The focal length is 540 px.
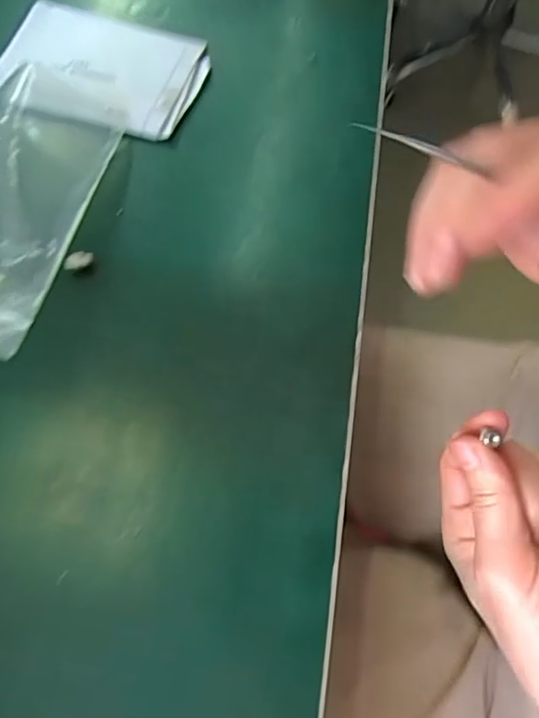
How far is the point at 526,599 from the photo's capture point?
0.189m

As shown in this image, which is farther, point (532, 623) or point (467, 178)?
point (532, 623)

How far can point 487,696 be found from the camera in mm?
306

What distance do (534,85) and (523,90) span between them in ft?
0.089

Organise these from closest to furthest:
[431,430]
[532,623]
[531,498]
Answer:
[532,623], [531,498], [431,430]

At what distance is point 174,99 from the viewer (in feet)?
0.902

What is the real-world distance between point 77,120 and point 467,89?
4.355 feet

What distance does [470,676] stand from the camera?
31.3 centimetres

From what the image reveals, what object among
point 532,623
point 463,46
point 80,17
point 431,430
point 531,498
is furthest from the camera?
point 463,46

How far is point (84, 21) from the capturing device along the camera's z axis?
0.292 m

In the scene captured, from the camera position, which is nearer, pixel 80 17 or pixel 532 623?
pixel 532 623

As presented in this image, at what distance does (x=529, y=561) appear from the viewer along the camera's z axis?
0.194 meters

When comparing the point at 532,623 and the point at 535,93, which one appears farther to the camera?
the point at 535,93

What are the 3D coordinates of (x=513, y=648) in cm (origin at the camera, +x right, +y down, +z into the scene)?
(8.6, 10.1, 19.5)

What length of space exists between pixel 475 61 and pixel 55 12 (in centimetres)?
129.5

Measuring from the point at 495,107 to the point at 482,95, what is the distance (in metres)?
0.058

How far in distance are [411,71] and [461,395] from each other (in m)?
1.122

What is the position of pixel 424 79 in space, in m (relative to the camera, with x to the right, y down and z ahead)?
(0.380, -0.686, 1.272)

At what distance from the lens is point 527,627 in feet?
0.622

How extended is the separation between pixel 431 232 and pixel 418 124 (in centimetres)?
136.3

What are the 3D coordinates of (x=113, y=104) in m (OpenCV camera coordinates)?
(-0.082, -0.134, 0.274)

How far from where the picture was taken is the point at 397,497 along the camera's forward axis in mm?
397

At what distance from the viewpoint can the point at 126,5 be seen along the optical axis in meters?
0.317
